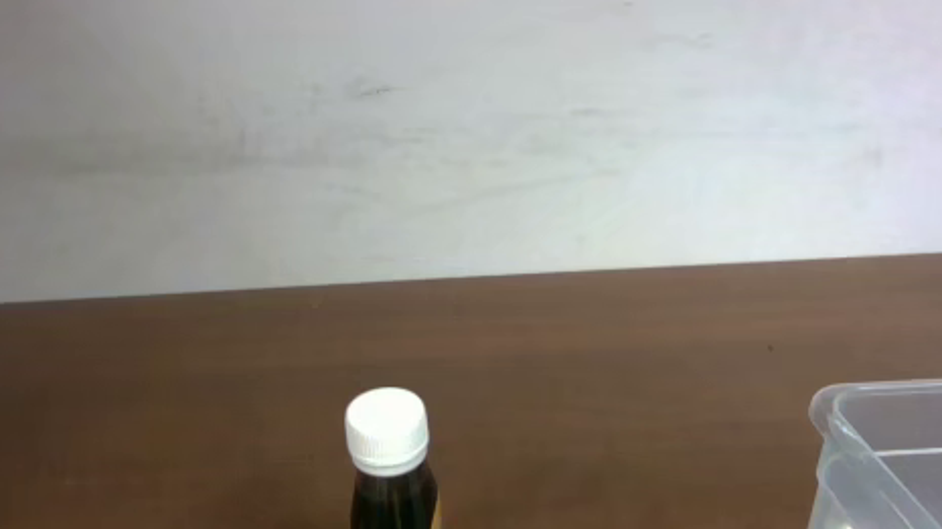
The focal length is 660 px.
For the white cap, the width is 2.9 centimetres.
